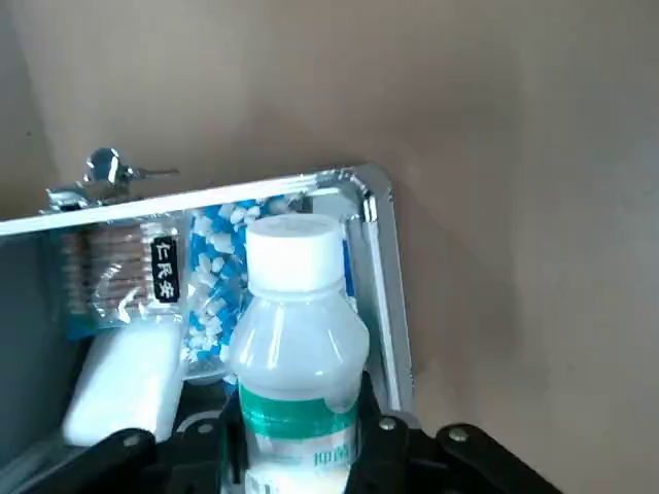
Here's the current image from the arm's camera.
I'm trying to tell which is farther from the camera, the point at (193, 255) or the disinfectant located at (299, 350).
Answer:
The point at (193, 255) is the more distant one.
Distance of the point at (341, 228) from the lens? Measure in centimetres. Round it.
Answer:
About 11 centimetres.
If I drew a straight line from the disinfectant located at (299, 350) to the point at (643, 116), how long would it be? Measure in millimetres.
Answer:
Straight line: 236 millimetres.
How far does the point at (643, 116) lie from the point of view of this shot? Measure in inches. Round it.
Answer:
Estimated at 9 inches.
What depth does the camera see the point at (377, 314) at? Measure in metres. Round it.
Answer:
The depth is 0.15 metres.
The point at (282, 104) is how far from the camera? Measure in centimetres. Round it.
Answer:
26 centimetres from the camera.
